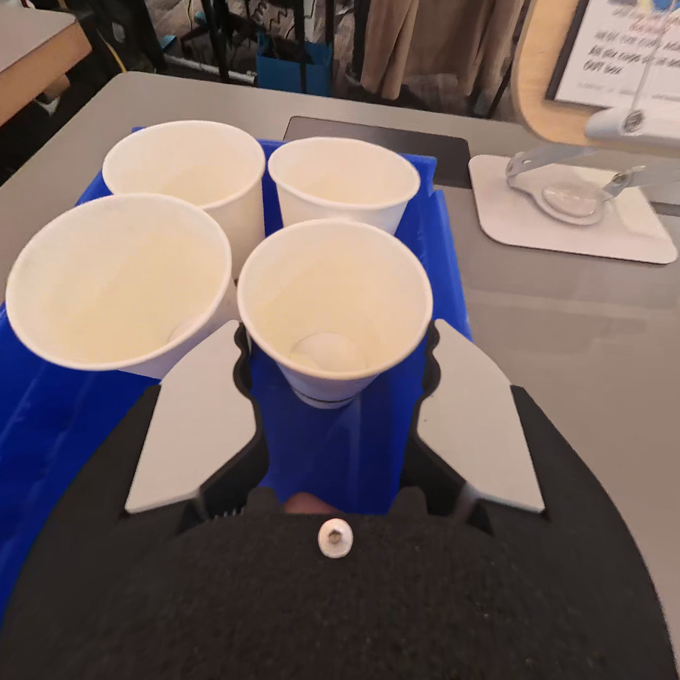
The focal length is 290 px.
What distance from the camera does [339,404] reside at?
206 mm

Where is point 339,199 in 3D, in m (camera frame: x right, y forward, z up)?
(-0.001, 0.199, 0.098)

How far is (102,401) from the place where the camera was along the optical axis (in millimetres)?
174

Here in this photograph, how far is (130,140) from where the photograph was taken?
0.171 m

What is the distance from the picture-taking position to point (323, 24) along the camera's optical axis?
196.5cm

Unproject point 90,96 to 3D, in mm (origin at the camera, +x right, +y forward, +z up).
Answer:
(-421, 481, 411)

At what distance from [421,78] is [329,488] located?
9.392 ft

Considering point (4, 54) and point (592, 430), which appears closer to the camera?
point (592, 430)

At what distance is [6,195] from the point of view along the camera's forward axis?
0.974ft

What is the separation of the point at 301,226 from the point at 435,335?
0.085 m

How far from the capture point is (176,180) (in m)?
0.186

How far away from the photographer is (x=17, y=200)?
0.295m

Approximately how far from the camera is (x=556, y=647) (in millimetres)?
38

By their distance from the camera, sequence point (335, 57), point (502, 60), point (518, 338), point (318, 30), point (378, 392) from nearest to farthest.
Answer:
1. point (378, 392)
2. point (518, 338)
3. point (502, 60)
4. point (318, 30)
5. point (335, 57)

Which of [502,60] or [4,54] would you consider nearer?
[4,54]

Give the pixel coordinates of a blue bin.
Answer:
(447, 257)

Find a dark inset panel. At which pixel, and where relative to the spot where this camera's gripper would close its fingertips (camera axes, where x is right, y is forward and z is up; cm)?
[379,136], offset (5.6, 25.7, 27.6)

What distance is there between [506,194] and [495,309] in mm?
178

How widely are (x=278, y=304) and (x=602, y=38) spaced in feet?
0.843
